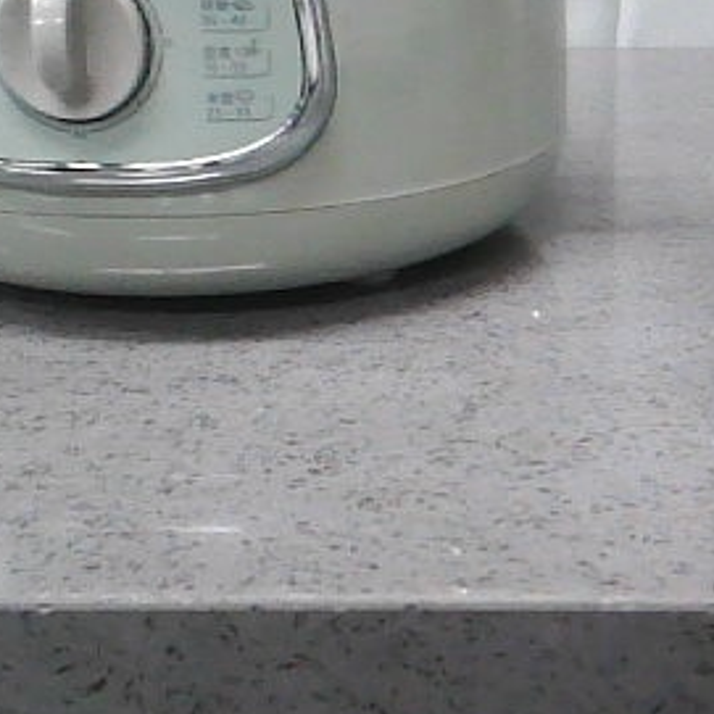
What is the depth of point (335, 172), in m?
0.357
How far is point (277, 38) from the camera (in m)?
0.333
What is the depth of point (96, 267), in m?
0.357
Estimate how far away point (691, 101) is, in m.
0.840
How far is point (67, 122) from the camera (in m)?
0.331
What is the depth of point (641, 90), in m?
0.841
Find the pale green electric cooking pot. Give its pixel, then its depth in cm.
(138, 56), 32.5 cm
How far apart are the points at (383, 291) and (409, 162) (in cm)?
5.5
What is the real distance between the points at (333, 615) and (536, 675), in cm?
4.2
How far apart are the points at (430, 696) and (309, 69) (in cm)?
17.0
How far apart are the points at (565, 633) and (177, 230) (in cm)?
16.7
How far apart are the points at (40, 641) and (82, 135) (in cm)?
14.1
